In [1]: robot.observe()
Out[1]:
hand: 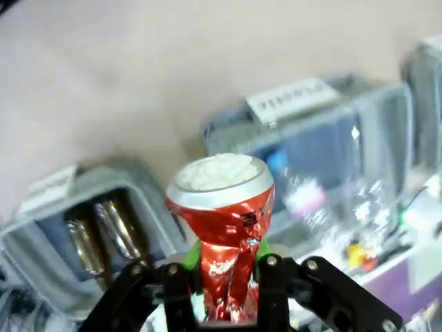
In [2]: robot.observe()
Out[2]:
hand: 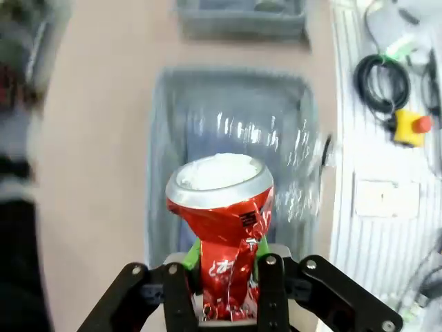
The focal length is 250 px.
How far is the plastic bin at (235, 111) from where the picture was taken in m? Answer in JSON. {"estimate_m": 0.393}
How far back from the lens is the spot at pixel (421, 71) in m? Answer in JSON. {"estimate_m": 0.492}
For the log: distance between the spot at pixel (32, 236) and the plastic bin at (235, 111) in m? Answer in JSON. {"estimate_m": 0.508}
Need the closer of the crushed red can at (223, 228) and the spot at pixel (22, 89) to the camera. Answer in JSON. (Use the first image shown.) {"estimate": "crushed red can at (223, 228)"}
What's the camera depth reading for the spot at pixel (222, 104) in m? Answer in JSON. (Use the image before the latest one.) {"estimate_m": 0.339}
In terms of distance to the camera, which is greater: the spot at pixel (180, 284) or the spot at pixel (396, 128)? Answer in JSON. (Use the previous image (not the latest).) {"estimate": "spot at pixel (396, 128)"}
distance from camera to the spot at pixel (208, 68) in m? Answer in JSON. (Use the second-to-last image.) {"estimate_m": 0.319}
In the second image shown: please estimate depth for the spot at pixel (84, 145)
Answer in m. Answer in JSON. {"estimate_m": 0.434}
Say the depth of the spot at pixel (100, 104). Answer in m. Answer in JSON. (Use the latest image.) {"estimate_m": 0.435}
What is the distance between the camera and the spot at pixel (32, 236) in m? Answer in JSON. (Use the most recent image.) {"estimate_m": 0.433}
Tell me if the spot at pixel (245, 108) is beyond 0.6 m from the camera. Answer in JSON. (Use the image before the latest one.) {"estimate": false}
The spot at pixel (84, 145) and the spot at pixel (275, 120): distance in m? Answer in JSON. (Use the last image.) {"estimate_m": 0.357}
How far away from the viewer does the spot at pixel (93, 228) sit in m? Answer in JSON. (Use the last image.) {"estimate_m": 0.424}
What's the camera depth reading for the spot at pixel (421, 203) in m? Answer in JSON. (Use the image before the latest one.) {"estimate_m": 0.589}
